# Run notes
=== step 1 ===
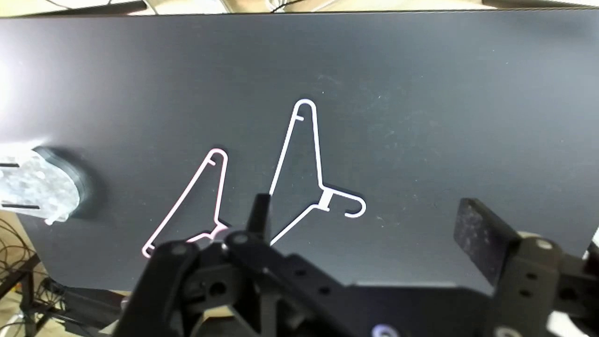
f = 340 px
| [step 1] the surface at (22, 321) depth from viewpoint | 195.9 centimeters |
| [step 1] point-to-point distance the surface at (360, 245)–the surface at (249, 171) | 30.5 centimeters |
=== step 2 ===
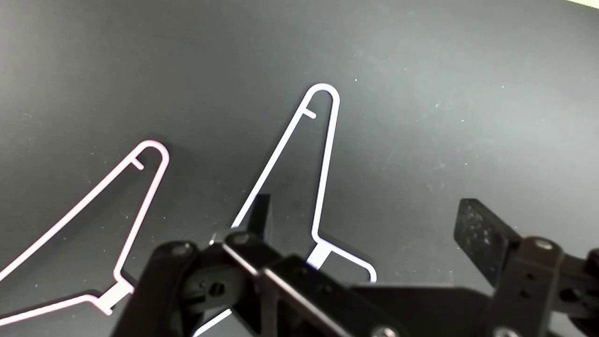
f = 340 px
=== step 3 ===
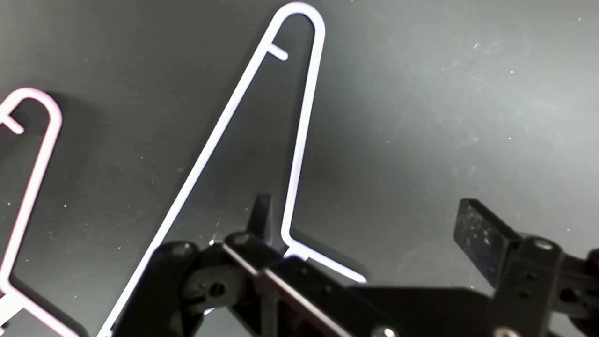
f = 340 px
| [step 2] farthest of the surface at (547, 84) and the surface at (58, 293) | the surface at (58, 293) |
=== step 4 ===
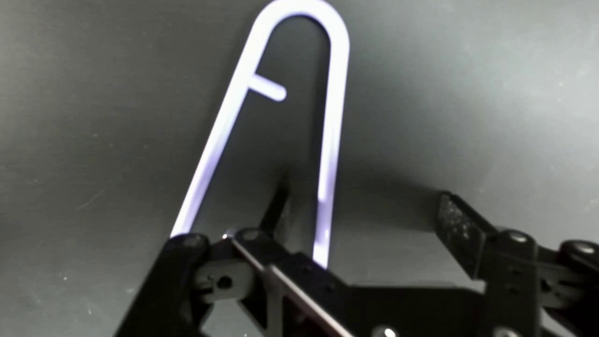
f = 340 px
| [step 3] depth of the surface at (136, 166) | 28.1 centimeters |
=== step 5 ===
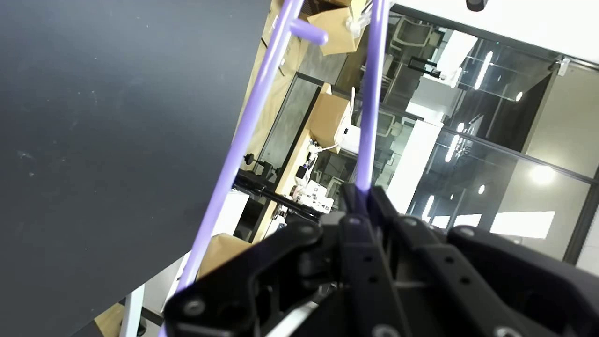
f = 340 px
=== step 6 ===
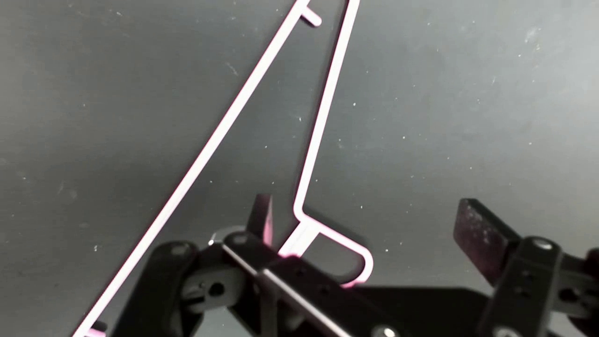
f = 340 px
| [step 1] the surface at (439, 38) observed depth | 54.5 centimeters |
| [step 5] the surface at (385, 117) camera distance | 407.3 centimeters |
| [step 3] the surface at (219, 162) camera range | 28.2 centimeters |
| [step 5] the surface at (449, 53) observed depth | 333.0 centimeters |
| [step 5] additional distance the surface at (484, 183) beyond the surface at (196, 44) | 307.4 centimeters |
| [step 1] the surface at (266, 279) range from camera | 9.2 centimeters |
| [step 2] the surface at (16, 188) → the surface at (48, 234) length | 6.6 centimeters |
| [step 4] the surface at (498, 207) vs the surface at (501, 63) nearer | the surface at (501, 63) |
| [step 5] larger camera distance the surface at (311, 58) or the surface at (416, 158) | the surface at (311, 58) |
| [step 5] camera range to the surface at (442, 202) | 370.3 centimeters |
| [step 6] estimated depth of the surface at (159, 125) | 24.5 centimeters |
